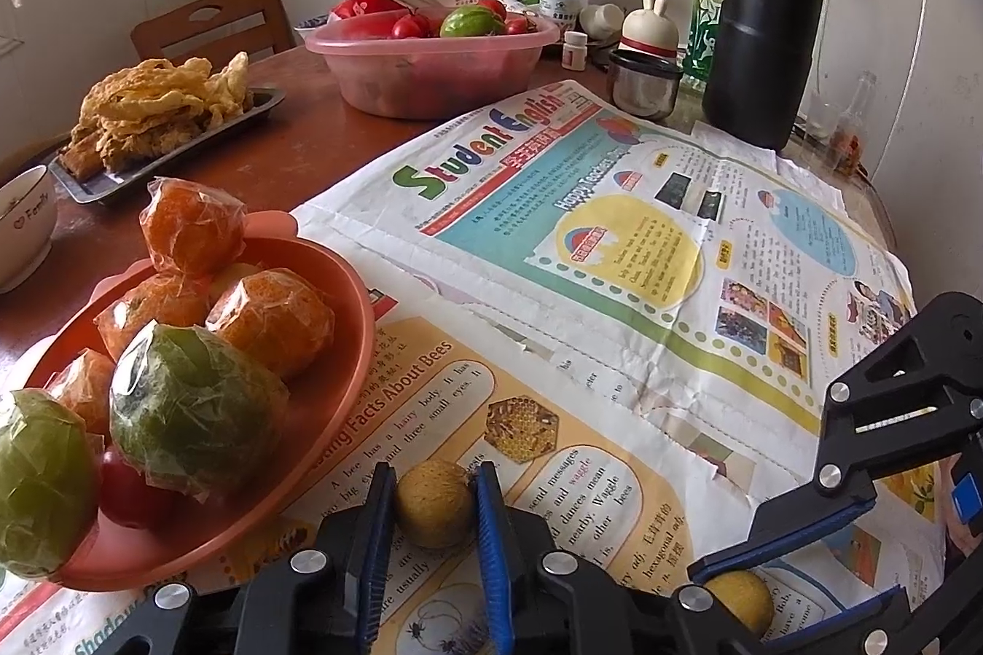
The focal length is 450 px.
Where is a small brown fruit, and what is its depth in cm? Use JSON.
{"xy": [434, 515], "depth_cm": 10.5}
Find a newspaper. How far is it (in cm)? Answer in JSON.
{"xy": [578, 315], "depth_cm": 17.3}
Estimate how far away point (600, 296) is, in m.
0.18
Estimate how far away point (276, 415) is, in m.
0.12
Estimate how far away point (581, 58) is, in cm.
39.5
